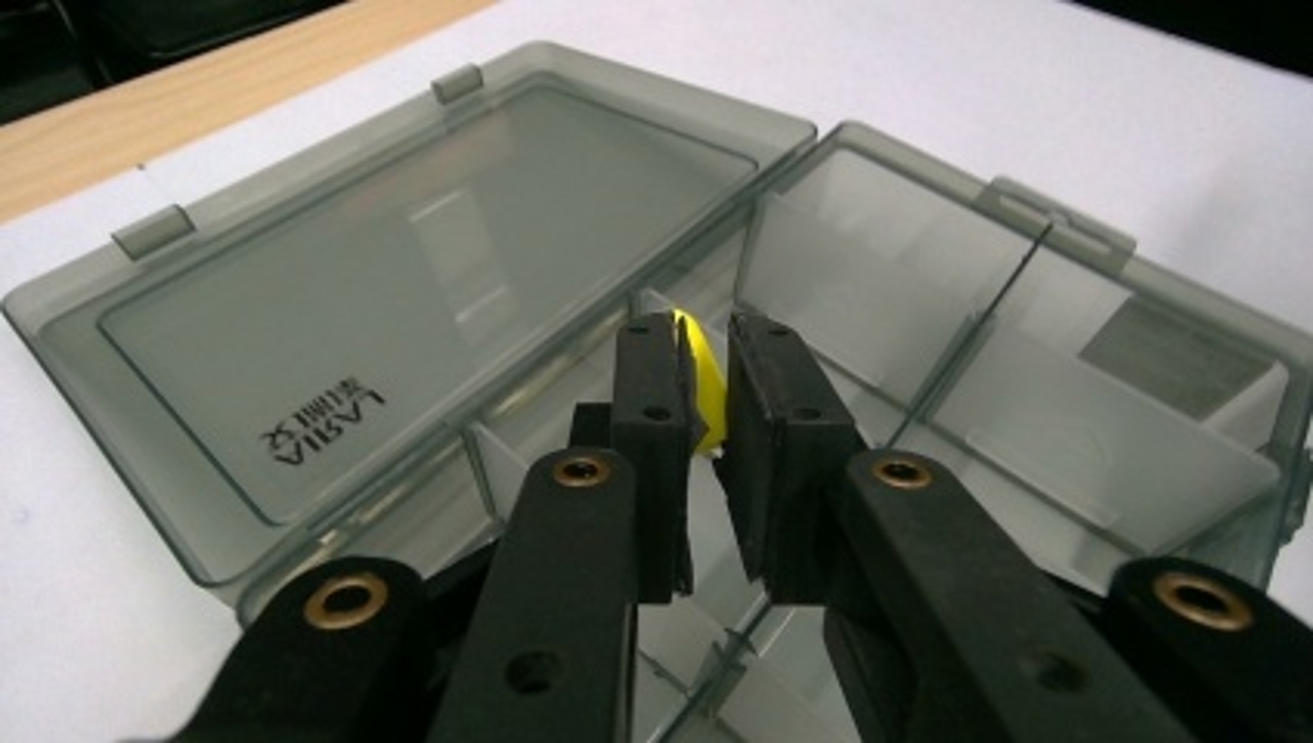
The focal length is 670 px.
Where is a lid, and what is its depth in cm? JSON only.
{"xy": [267, 342], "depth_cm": 18.7}
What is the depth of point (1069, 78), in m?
0.311
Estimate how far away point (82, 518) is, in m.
0.157
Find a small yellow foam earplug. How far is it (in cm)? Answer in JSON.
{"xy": [713, 397], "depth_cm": 10.3}
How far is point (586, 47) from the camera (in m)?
0.298
